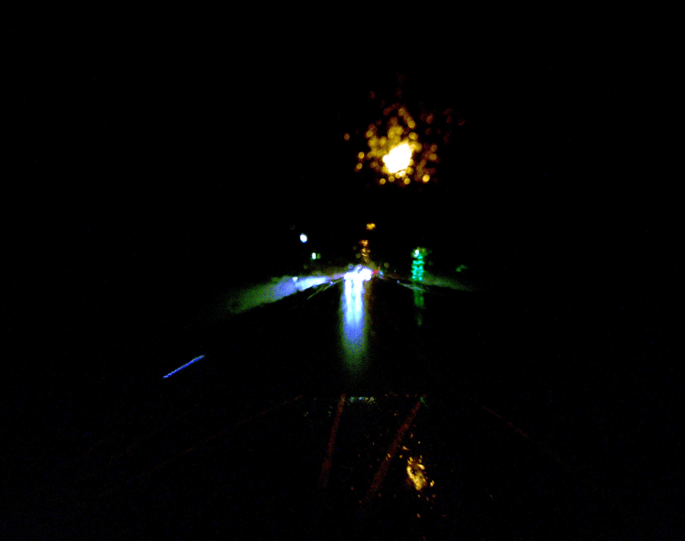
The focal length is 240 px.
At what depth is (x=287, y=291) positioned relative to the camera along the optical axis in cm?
1413

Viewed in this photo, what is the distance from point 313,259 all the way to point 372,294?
9.73m

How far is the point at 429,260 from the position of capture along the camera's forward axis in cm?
2082

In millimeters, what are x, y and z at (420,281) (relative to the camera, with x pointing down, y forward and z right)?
(779, 23024, 7368)

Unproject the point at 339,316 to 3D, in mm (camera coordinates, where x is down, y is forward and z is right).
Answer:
(1579, 8731, -141)

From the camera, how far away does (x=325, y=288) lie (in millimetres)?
21470

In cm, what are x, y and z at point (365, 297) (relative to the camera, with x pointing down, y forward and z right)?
(145, 1458, 134)

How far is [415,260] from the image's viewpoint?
25.5 metres

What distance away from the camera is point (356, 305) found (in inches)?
442

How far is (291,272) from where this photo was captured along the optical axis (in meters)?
15.7

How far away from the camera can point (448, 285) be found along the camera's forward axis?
1606cm

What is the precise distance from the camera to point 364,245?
32.8 m

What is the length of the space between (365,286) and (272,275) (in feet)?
41.2

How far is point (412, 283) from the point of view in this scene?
73.8 ft

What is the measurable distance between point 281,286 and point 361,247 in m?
25.2

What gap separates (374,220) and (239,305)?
35.8 feet
